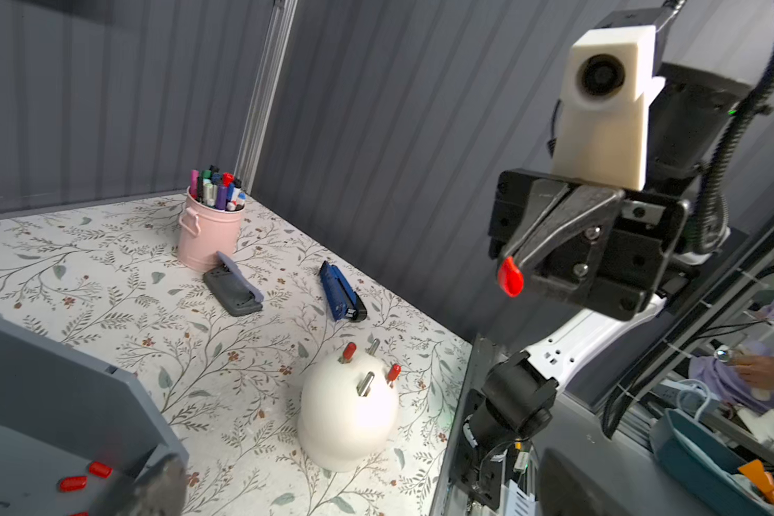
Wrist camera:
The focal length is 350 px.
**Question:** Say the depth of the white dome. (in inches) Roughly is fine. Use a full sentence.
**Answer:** The camera is separated from the white dome by 15 inches.

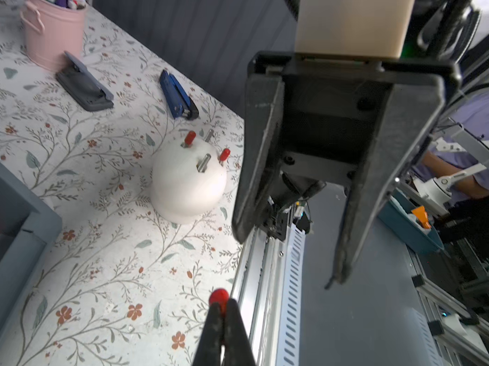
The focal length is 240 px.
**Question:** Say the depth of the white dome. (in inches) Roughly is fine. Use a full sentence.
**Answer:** The camera is separated from the white dome by 13 inches.

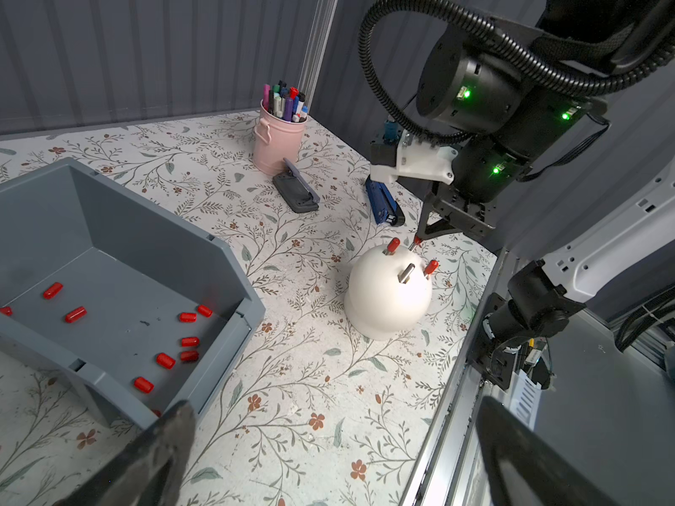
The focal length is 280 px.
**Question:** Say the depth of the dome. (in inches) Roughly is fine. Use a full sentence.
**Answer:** The camera is separated from the dome by 14 inches.

